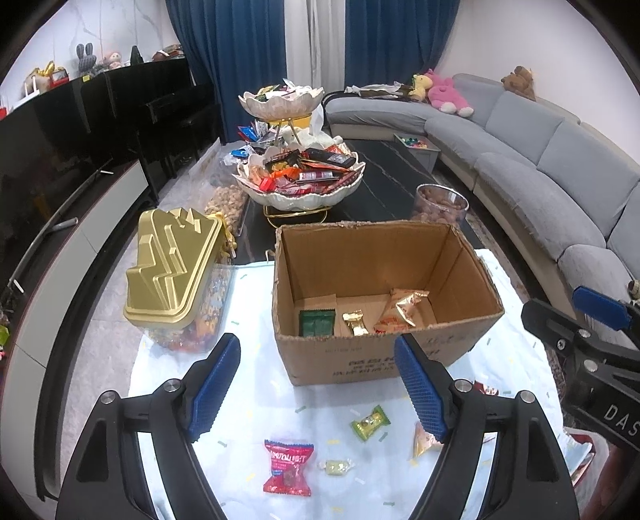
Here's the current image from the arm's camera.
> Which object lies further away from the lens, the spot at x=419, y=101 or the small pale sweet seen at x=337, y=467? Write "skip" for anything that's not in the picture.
the spot at x=419, y=101
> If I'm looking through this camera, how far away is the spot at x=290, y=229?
~0.29 m
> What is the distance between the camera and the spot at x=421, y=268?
~0.35 m
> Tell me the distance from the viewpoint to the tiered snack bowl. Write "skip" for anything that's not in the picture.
~0.45 m
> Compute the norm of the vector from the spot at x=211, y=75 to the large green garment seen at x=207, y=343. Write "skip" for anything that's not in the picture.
skip
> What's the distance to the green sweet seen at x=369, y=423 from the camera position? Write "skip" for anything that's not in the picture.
~0.26 m
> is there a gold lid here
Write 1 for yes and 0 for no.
1
